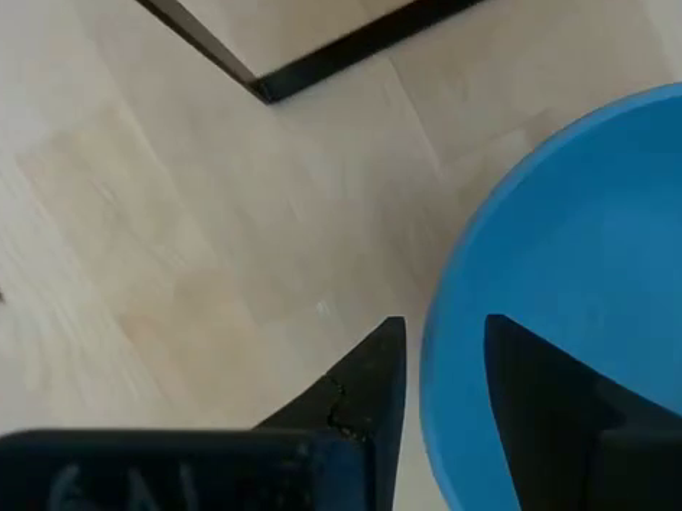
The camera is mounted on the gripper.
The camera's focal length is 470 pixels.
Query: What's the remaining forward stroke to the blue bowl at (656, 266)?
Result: 6.5cm.
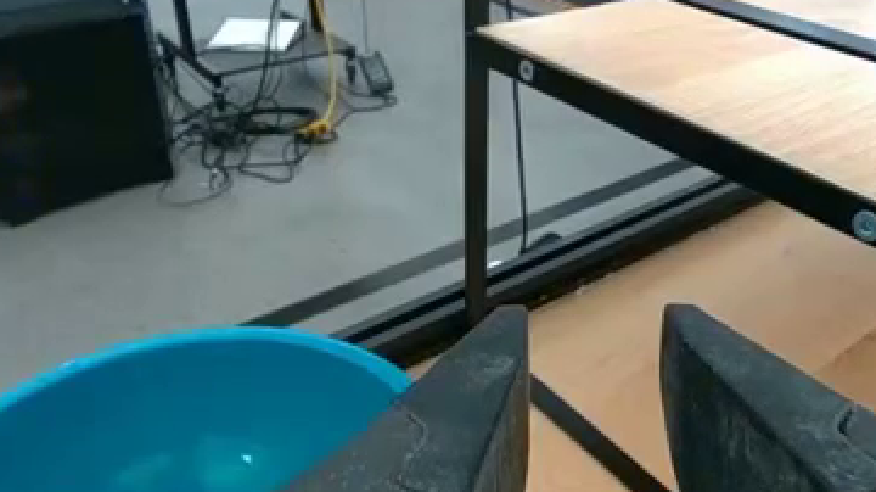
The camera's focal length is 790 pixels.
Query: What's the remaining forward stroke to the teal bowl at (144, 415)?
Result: 12.0cm.
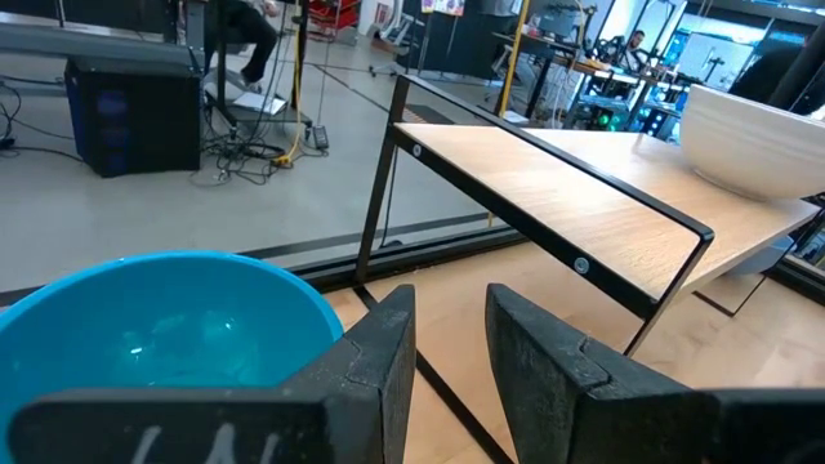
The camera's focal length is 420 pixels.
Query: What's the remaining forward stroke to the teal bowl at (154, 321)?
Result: 11.1cm.
